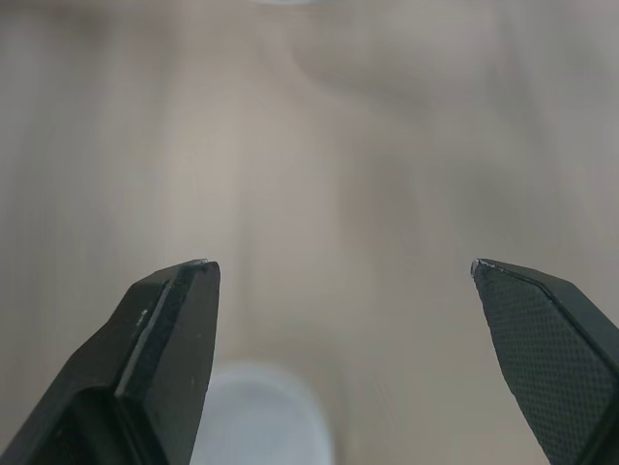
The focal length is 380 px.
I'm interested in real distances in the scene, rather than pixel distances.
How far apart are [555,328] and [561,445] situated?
0.067 ft

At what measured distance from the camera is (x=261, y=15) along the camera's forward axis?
235 mm

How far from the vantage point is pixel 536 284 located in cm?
7.6

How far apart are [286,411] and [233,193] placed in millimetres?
102

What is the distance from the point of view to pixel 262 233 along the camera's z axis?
175 millimetres

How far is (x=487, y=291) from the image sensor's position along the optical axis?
0.094m

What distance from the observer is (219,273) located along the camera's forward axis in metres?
0.100

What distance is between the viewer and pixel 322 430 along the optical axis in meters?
0.137

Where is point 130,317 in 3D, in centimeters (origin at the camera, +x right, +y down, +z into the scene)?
(-3.1, 1.4, 6.5)

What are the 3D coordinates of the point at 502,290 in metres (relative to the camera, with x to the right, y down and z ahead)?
(0.045, 0.013, 0.087)

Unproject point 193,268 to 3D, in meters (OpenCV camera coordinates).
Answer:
(-0.025, 0.007, 0.081)

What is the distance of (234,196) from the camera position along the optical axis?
0.607 ft

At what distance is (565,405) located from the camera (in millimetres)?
67

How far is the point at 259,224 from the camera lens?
17.8 cm

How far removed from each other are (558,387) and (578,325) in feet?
0.043

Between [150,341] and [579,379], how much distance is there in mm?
73

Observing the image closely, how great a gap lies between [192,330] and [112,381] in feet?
0.068
